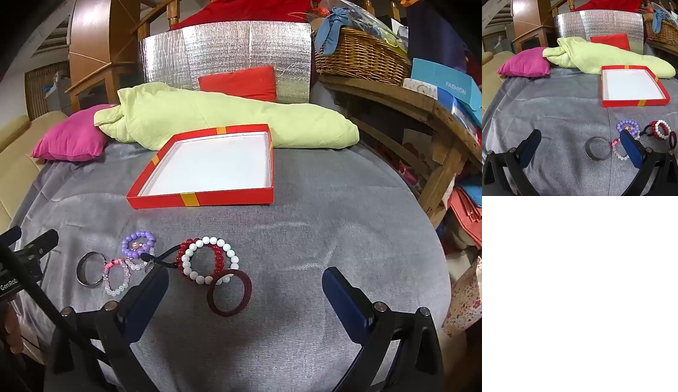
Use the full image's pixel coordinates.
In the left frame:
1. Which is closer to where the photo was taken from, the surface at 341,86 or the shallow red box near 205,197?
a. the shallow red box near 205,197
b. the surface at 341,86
a. the shallow red box near 205,197
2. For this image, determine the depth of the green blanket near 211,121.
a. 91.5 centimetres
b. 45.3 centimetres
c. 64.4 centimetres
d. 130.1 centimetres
b. 45.3 centimetres
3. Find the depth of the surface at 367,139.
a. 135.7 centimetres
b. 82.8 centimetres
b. 82.8 centimetres
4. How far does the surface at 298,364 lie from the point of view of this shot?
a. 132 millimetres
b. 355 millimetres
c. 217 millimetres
a. 132 millimetres
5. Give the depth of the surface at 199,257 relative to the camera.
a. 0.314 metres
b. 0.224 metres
b. 0.224 metres
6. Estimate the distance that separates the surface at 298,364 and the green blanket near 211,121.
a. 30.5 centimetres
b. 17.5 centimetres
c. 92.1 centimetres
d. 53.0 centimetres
d. 53.0 centimetres
